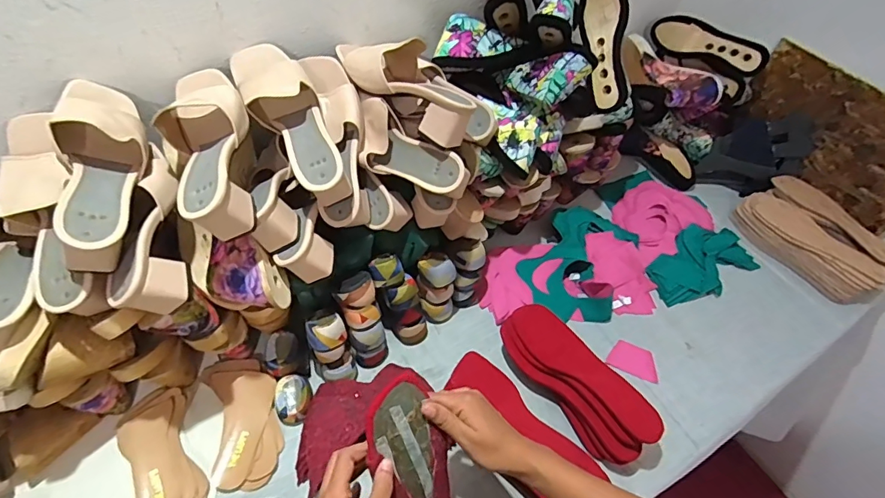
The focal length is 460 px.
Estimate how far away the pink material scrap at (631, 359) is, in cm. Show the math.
Edge pixels: (605, 358), (658, 380)
Real size ≈ 9.4 cm
Apparent size = √((658 - 605)² + (380 - 358)²) = 57 px
Distance from the camera = focal length × real size / apparent size = 460 × 9.4 / 57 = 75.9 cm
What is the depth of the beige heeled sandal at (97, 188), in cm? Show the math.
Edge pixels: (95, 82), (105, 273)
Real size ≈ 20.7 cm
Apparent size = √((105 - 95)² + (273 - 82)²) = 191 px
Distance from the camera = focal length × real size / apparent size = 460 × 20.7 / 191 = 49.9 cm
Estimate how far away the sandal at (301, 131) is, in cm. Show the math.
Edge pixels: (253, 45), (332, 204)
Real size ≈ 22.8 cm
Apparent size = √((332 - 253)² + (204 - 45)²) = 178 px
Distance from the camera = focal length × real size / apparent size = 460 × 22.8 / 178 = 58.9 cm
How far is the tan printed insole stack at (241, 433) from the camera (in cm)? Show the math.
Edge pixels: (238, 360), (249, 491)
Real size ≈ 18.6 cm
Apparent size = √((249 - 238)² + (491 - 360)²) = 131 px
Distance from the camera = focal length × real size / apparent size = 460 × 18.6 / 131 = 65.3 cm
